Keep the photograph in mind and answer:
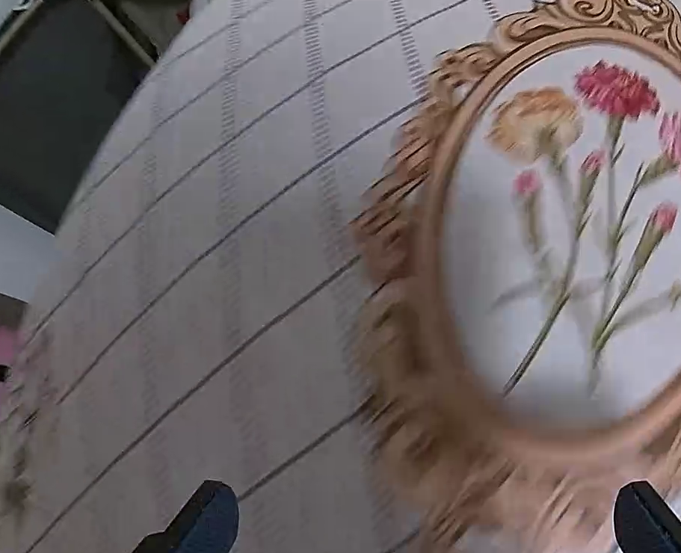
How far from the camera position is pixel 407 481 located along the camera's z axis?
0.592ft

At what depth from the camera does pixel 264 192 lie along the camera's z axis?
25.1 centimetres

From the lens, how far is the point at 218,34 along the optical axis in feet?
1.063

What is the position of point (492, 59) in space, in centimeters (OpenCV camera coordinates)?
(8.5, -13.6, 24.8)

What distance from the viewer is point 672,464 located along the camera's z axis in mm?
149

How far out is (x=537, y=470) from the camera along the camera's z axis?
0.167 m

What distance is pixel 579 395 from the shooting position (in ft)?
0.565

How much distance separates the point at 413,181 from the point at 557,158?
76 millimetres

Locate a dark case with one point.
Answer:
(45, 107)

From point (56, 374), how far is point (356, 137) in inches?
9.26

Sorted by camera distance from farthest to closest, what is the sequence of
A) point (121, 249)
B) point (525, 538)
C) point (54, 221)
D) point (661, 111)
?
point (54, 221) > point (121, 249) > point (661, 111) > point (525, 538)

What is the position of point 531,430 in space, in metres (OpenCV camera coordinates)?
(0.080, 0.064, 0.173)

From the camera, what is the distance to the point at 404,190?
228 millimetres

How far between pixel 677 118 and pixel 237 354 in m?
0.278

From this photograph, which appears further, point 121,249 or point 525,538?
point 121,249

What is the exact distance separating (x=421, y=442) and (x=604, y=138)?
185mm

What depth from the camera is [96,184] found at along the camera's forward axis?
0.299 m

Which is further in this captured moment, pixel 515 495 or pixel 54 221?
pixel 54 221
